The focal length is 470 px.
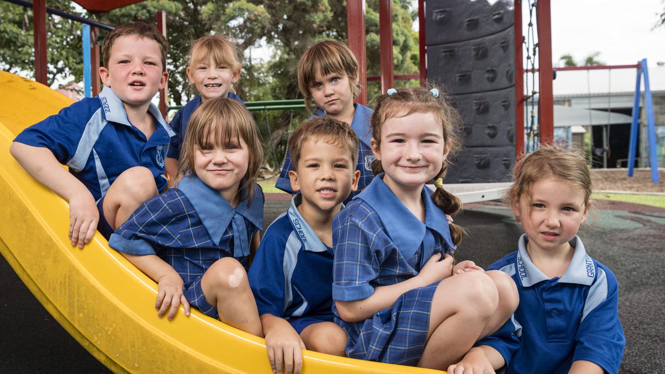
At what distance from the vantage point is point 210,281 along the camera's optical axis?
3.30 feet

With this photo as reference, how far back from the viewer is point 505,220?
450 cm

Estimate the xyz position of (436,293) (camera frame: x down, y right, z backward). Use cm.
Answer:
(20, 20, -90)

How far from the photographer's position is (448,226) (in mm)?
1116

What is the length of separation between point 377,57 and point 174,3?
4431 millimetres

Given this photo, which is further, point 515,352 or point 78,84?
point 78,84

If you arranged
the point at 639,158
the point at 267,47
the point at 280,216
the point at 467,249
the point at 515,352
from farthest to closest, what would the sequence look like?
the point at 639,158 → the point at 267,47 → the point at 467,249 → the point at 280,216 → the point at 515,352

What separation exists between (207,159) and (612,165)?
641 inches

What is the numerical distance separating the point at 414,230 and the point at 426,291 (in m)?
0.15

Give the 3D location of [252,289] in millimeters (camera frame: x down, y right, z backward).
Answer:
(238, -185, -1096)

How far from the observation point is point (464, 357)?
93cm

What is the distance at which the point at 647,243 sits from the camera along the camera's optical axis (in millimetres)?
3355

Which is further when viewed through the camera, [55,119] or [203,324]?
[55,119]

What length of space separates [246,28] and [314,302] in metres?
9.00

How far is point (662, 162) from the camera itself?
520 inches

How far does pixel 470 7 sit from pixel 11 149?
12.0 ft

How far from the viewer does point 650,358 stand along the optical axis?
1.50 m

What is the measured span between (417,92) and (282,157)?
9.99 m

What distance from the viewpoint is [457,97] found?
3.97 metres

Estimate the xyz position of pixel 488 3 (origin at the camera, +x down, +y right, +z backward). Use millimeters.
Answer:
(-1502, 1280, -3881)

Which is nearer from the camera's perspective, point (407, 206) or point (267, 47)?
point (407, 206)

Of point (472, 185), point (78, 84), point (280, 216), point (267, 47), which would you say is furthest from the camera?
point (267, 47)

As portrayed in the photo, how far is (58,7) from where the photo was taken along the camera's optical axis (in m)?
7.86
